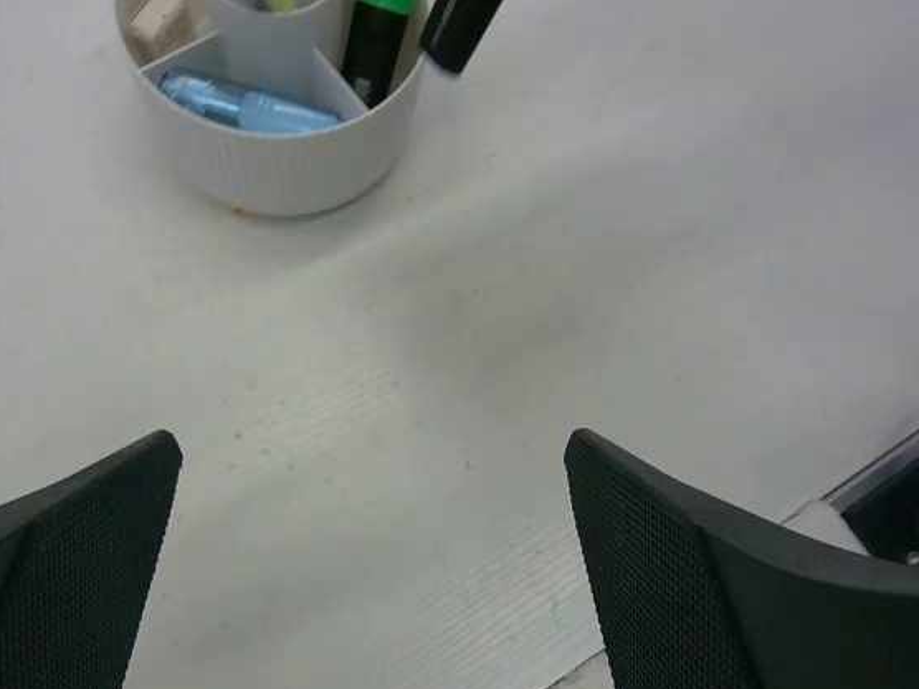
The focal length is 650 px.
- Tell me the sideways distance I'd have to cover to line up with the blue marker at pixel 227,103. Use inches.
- Probably 2.8 inches left.
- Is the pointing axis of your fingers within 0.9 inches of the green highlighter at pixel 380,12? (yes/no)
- yes
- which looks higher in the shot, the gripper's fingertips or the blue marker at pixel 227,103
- The blue marker at pixel 227,103 is higher in the shot.
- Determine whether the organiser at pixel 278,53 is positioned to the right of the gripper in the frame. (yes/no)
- no
